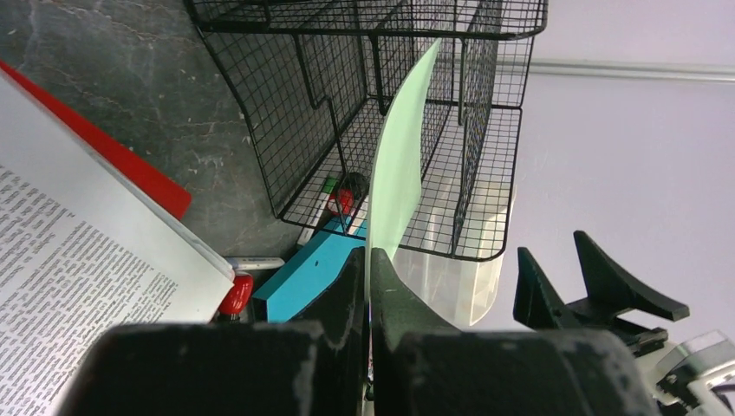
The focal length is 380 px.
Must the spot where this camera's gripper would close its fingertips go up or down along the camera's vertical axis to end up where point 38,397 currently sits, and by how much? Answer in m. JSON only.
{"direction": "down", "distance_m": 0.082}

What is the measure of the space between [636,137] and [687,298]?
0.355 meters

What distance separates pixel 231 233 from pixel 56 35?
208mm

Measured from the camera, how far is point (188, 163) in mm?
306

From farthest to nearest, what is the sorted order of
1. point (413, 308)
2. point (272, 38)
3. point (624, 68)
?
1. point (624, 68)
2. point (272, 38)
3. point (413, 308)

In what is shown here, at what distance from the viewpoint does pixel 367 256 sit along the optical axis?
0.130 metres

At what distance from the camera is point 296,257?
0.465 meters

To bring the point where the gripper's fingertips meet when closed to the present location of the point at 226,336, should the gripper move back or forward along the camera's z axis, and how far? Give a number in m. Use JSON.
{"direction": "back", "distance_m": 0.115}

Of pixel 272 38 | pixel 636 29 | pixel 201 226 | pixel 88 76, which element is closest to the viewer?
pixel 88 76

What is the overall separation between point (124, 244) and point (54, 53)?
0.113 metres

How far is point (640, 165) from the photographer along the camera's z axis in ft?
2.669

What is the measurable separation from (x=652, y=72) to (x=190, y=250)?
3.193ft

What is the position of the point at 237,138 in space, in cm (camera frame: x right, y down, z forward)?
(-13.0, -6.8, 35.7)

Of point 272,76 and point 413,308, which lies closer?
point 413,308

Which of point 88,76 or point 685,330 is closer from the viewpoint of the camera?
point 88,76

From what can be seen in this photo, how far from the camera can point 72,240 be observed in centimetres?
19.0

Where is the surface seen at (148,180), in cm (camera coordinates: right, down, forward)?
(-13.7, -1.7, 22.7)

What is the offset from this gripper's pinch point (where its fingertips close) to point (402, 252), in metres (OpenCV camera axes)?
(0.055, 0.060, 0.529)

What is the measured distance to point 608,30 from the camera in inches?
28.67

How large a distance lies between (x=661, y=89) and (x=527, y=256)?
27.71 inches

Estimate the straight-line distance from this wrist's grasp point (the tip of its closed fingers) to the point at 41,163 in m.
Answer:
0.153

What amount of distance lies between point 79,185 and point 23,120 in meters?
0.038

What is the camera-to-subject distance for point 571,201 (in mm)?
852

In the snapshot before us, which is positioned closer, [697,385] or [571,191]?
[697,385]

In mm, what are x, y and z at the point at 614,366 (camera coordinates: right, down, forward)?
(21, 14, 32)

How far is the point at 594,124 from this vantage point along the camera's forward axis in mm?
850

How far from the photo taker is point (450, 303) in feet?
2.281
